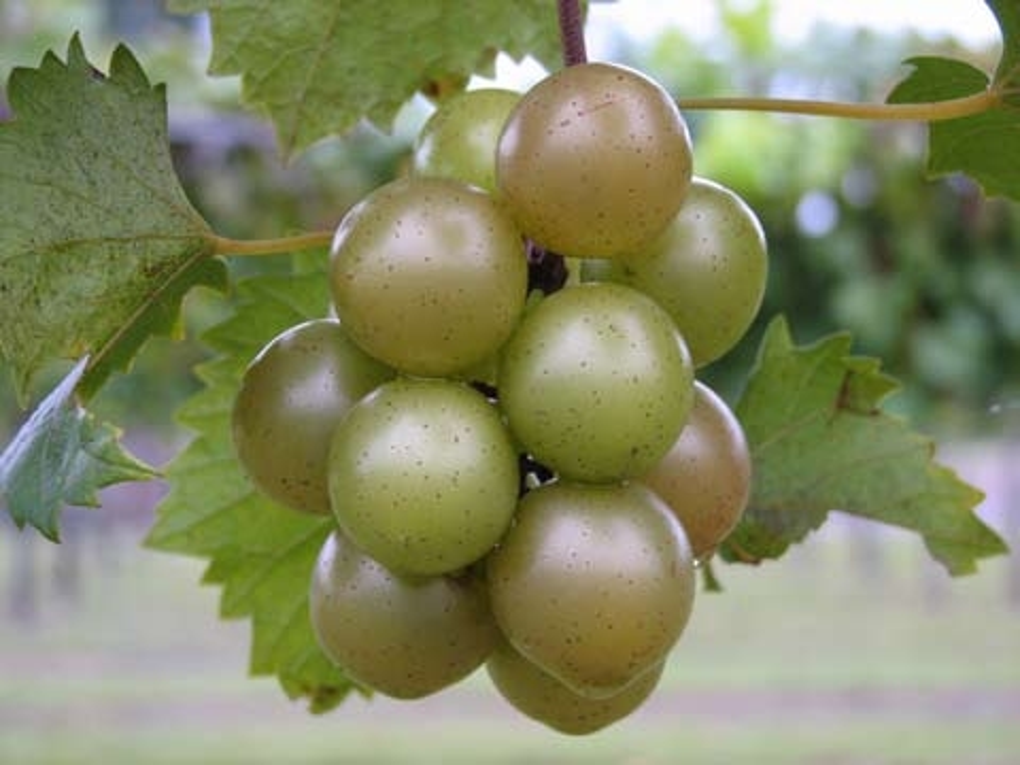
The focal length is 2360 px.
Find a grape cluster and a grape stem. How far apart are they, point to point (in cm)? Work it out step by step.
Grape cluster: at (521, 402), depth ≈ 30.2 cm
Grape stem: at (855, 111), depth ≈ 33.3 cm
Offset in the image plane ≈ 6.2 cm
Depth offset = 33.3 - 30.2 = 3.1 cm
Straight-line distance = √(offset in the image plane² + depth offset²) = √(6.2² + 3.1²) = 6.9 cm
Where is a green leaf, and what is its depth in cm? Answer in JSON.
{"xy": [241, 513], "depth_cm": 39.7}
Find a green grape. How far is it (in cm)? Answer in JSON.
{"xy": [593, 583], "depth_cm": 29.8}
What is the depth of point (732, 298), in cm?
32.3
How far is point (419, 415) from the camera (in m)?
0.299
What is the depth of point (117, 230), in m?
0.330
